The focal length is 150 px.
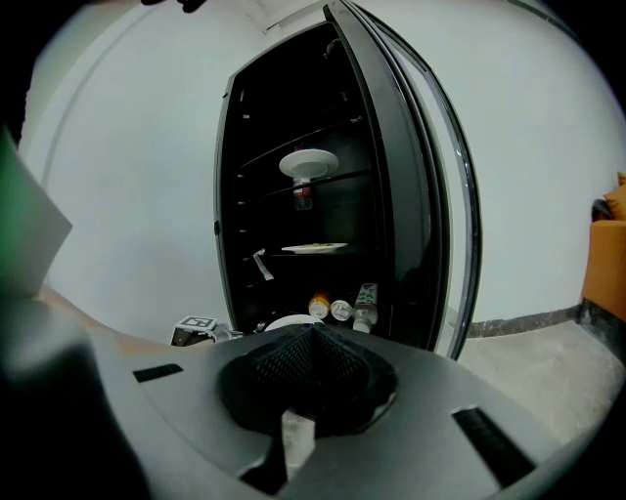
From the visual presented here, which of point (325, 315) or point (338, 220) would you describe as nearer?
point (325, 315)

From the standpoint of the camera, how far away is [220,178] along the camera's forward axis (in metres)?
0.285

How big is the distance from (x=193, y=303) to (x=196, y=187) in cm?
45.8

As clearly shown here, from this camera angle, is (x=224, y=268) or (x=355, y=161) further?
(x=355, y=161)

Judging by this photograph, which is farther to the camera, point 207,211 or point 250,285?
point 207,211

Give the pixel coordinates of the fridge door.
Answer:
(430, 195)

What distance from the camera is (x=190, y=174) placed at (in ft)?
1.463

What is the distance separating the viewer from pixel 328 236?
50.1cm

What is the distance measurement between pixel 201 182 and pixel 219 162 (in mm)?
329

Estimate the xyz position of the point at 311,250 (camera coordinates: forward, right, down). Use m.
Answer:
(0.277, -0.004, -0.002)

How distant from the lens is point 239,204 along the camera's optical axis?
1.086 feet

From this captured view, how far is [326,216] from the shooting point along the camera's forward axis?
1.633 ft

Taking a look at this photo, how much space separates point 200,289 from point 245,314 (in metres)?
0.317

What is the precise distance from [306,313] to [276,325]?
10.2cm

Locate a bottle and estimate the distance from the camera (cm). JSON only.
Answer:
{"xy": [340, 311], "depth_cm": 36.9}

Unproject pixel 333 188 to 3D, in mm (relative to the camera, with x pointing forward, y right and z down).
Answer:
(476, 65, -213)

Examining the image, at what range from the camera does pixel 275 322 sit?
15.42 inches

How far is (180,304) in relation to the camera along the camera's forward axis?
16.42 inches

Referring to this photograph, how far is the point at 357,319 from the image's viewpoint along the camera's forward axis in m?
0.321
